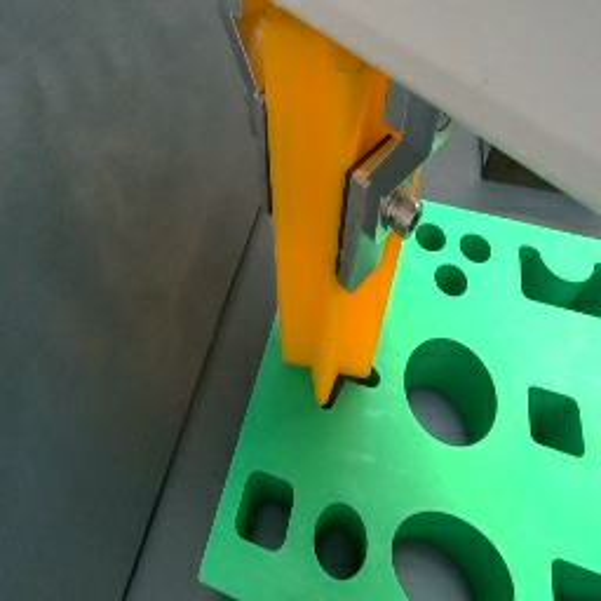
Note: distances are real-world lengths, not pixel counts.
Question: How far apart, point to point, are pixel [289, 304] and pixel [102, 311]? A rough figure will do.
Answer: 14 centimeters

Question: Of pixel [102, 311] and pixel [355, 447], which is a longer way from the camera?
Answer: pixel [102, 311]

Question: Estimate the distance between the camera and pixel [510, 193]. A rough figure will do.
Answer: 36 centimeters

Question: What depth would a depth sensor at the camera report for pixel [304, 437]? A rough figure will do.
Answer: 21 centimeters

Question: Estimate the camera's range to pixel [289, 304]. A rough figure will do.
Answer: 17 centimeters

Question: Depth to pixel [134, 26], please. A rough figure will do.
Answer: 29 centimeters

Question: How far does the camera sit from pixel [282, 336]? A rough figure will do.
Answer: 19 centimeters

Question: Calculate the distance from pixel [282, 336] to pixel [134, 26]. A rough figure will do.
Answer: 24 centimeters

